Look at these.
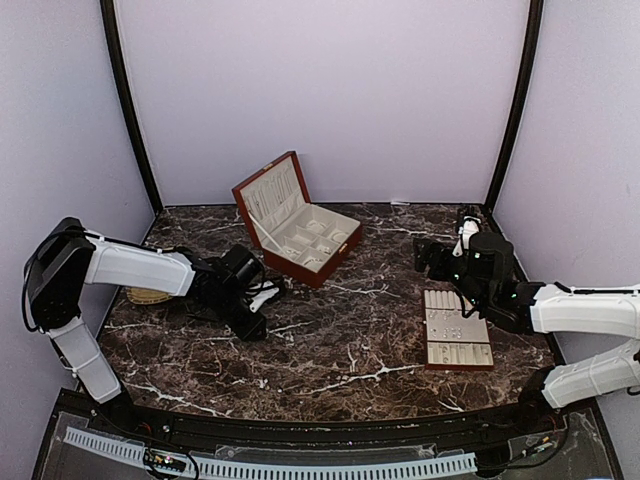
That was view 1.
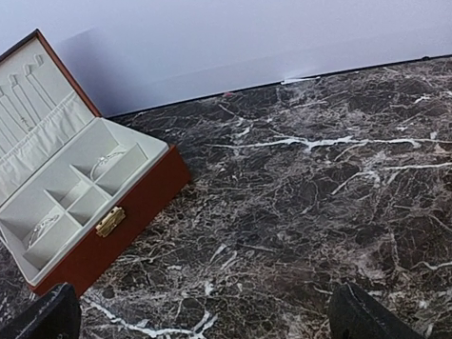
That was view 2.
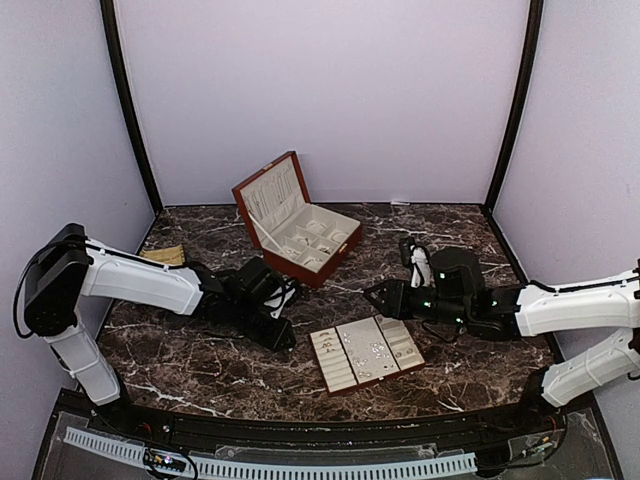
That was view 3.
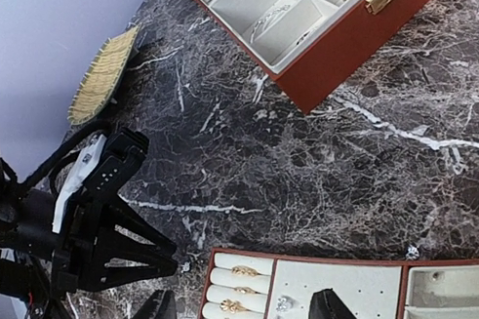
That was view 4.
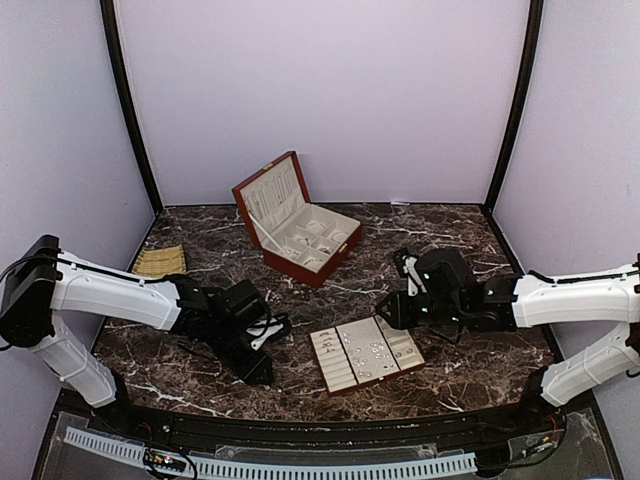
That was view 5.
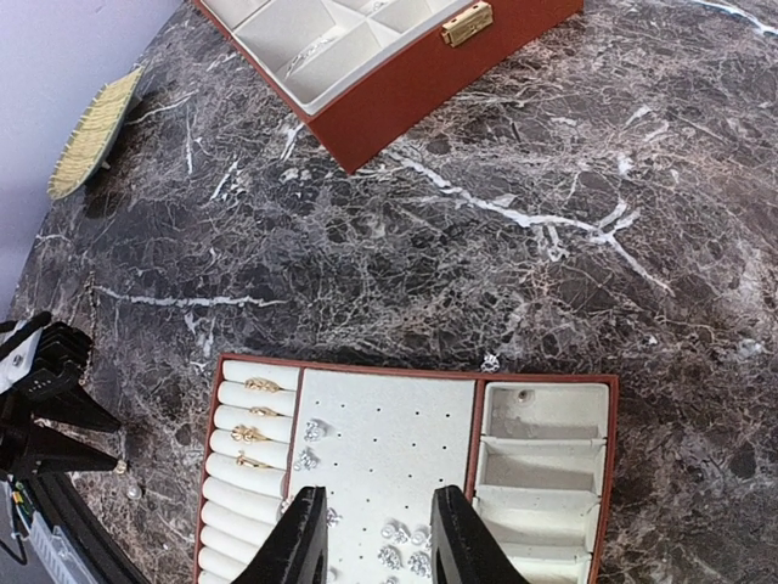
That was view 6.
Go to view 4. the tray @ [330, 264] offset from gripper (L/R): 57 mm right
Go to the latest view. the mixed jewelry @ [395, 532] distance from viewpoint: 163 mm
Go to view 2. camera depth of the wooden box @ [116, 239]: 345 mm
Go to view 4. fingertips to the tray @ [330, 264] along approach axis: 84 mm
